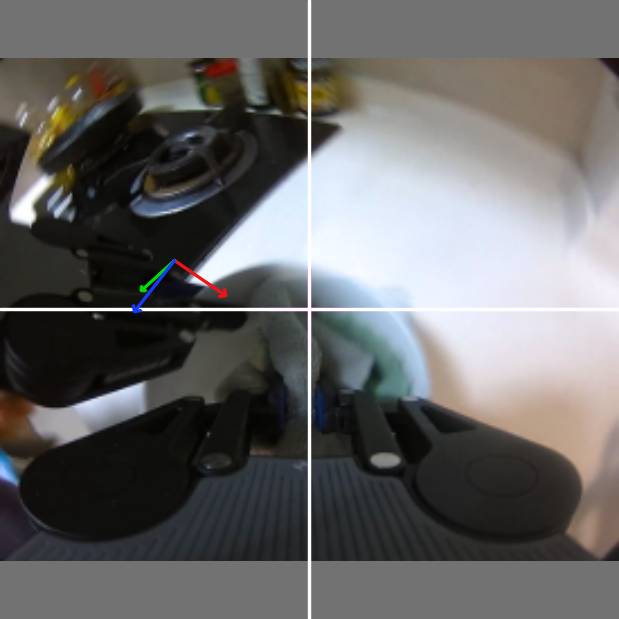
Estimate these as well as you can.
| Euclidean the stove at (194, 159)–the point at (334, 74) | 25.2 cm |
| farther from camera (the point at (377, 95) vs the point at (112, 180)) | The point at (112, 180) |
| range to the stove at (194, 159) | 30.4 cm |
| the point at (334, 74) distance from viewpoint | 32.5 cm |
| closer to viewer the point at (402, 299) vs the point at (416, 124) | The point at (402, 299) |
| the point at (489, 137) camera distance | 29.3 cm |
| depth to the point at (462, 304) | 22.1 cm |
